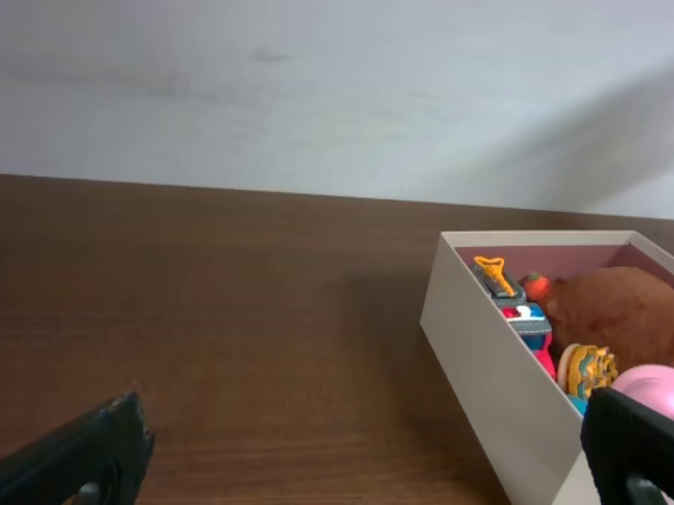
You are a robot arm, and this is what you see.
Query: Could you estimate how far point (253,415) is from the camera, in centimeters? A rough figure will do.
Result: 30 cm
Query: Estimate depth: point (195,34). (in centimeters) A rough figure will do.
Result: 53 cm
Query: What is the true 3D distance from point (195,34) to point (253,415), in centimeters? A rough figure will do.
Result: 43 cm
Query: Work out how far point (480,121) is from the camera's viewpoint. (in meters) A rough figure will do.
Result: 0.59 m
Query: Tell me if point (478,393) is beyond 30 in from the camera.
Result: No
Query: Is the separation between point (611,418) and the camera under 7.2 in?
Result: Yes
